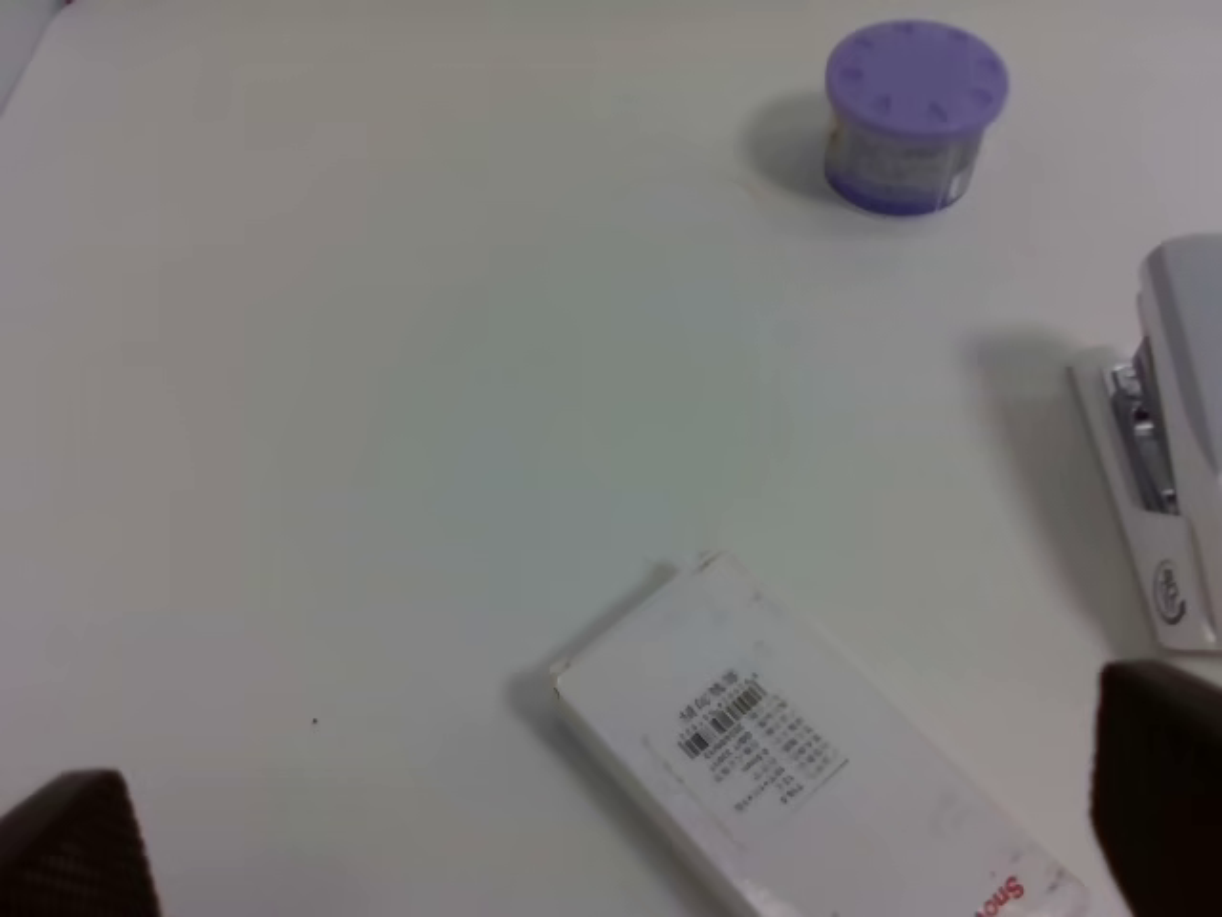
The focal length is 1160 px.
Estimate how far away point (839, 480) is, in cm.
42.0
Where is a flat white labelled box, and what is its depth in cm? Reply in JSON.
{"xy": [783, 747], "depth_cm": 32.8}
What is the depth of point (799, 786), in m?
0.321
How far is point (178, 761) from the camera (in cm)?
35.3
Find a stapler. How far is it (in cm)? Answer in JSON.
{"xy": [1180, 442], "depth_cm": 35.3}
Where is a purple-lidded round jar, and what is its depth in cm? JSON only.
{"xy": [917, 113], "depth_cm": 47.9}
